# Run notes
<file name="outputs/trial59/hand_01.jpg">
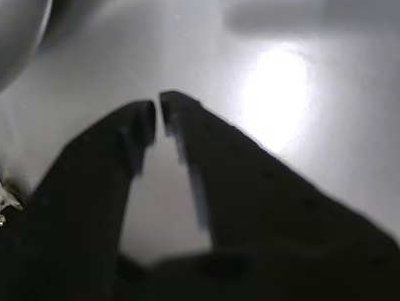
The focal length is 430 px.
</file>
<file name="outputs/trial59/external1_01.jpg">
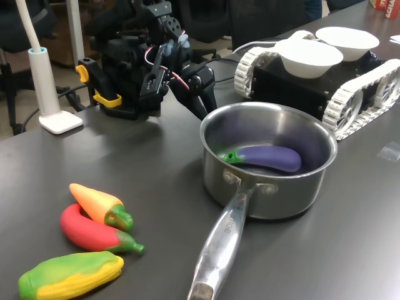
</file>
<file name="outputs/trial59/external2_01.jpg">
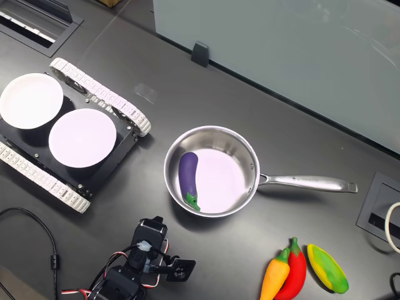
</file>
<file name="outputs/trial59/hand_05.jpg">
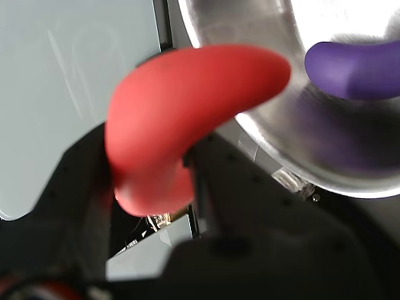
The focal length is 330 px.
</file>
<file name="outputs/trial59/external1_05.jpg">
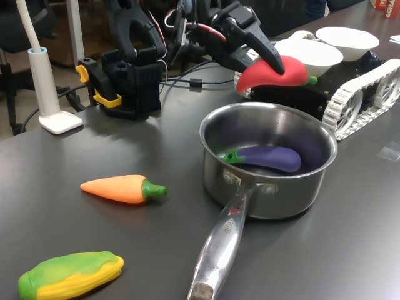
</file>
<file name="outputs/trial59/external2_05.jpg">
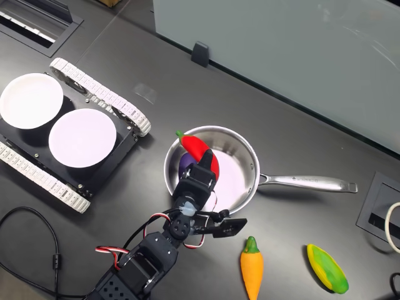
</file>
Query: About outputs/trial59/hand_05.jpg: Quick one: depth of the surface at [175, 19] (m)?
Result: 0.447 m
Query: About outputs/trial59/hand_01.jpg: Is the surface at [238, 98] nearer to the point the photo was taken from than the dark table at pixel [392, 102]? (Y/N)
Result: N
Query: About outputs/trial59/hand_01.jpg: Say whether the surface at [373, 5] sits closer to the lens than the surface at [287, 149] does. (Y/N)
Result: Y
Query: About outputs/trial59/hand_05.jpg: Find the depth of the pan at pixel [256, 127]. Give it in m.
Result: 0.243 m
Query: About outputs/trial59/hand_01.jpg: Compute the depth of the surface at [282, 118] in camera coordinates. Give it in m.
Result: 0.150 m
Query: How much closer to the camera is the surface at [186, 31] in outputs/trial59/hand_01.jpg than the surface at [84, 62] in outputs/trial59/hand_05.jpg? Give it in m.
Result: 0.279 m
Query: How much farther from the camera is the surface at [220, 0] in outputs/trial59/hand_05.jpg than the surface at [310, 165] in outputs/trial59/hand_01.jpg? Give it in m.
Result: 0.078 m
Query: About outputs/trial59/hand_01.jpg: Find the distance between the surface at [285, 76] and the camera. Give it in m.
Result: 0.138 m
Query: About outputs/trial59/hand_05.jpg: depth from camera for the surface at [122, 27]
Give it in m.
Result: 0.430 m
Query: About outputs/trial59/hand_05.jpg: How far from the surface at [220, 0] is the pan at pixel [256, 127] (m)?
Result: 0.102 m
